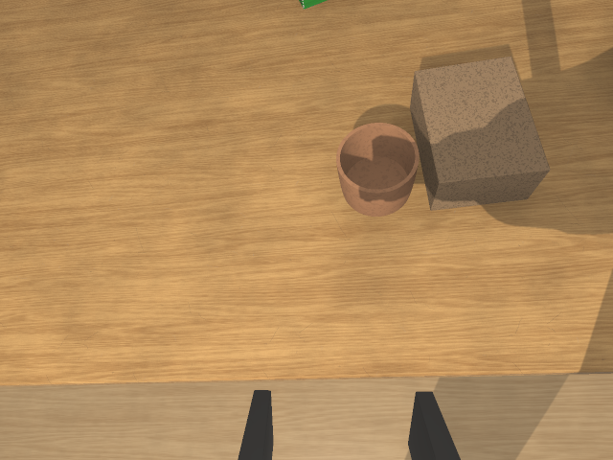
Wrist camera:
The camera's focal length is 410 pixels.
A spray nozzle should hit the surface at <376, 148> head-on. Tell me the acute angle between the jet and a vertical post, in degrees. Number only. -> 87
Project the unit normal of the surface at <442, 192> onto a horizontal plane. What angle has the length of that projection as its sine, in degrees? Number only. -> 90
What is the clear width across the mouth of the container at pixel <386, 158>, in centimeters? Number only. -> 5.8
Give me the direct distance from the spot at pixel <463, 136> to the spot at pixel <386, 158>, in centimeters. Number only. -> 7.3
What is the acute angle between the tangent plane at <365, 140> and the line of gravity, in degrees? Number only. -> 1
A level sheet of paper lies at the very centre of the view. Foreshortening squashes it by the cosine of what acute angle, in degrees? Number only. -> 24
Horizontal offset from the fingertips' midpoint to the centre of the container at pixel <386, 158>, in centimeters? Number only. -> 18.4
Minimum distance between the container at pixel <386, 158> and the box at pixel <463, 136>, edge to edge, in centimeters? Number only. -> 1.0
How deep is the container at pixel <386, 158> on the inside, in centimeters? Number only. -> 4.3
